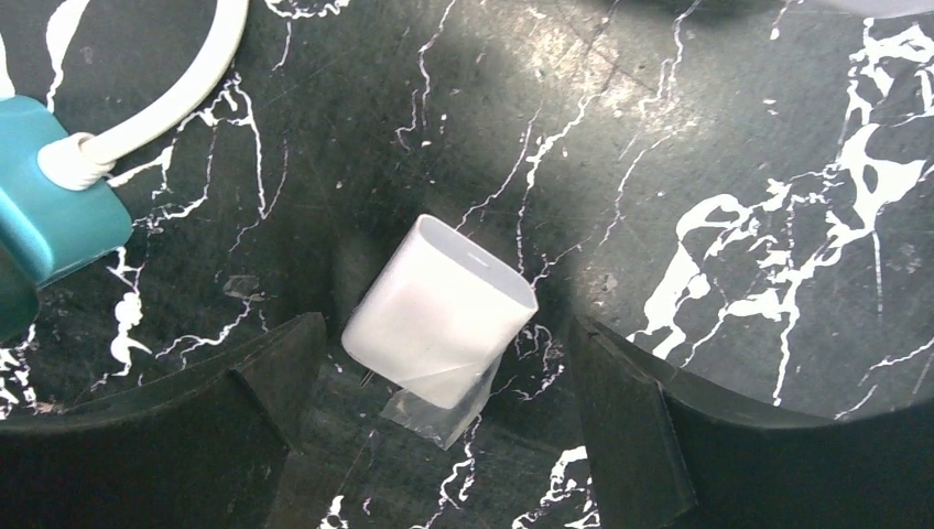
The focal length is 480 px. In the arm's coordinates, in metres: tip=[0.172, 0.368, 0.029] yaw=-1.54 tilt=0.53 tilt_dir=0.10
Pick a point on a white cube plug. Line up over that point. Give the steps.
White cube plug: pixel (441, 310)
Spot straight below the gripper: (442, 325)
Gap right in the picture ≈ 0.001 m
Gap up in the picture ≈ 0.012 m
Picture right, in the arm's axes = (cos(yaw), sin(yaw)) = (cos(-1.54), sin(-1.54)) = (0.031, -1.000)
Picture up, in the arm's axes = (-sin(yaw), cos(yaw)) = (1.000, 0.031)
Move = gap right · picture right + gap up · picture up = 0.001 · (0.031, -1.000) + 0.012 · (1.000, 0.031) = (0.012, -0.001) m
Target = tip + move = (0.172, 0.368) + (0.012, -0.001) = (0.184, 0.367) m
Length of the move = √(0.012² + (-0.001)²) = 0.012 m
Already lined up (within 0.02 m)? 0.012 < 0.02, so yes
